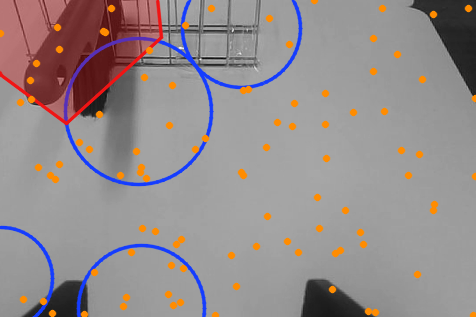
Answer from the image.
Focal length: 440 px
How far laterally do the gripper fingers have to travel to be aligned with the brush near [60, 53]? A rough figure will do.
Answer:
left by 0.05 m
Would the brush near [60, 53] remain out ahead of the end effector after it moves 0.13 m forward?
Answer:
no
